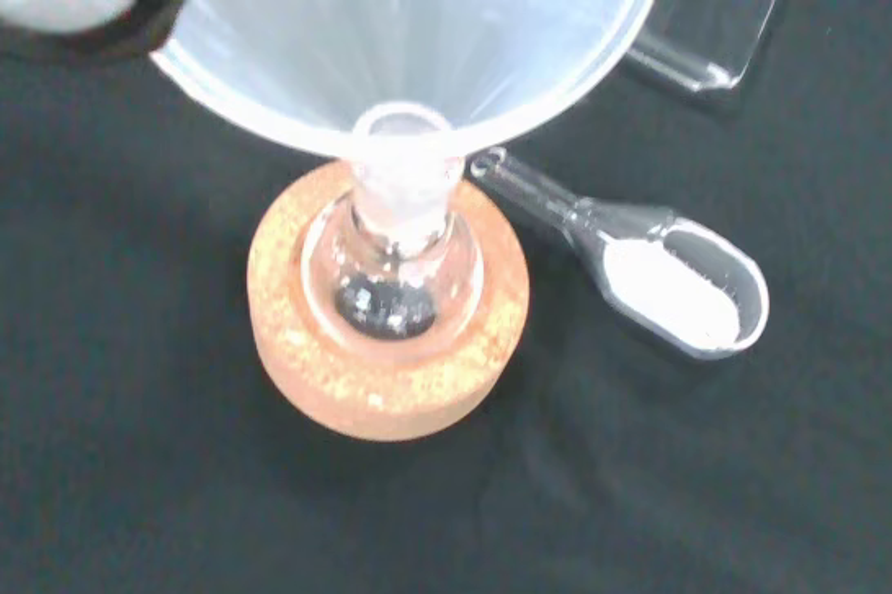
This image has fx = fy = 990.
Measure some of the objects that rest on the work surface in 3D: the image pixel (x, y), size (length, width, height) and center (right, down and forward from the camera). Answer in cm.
1. clear scoop: [673, 276]; [10.6, 3.2, 2.2]; [5.5, -1.5, 32.1] cm

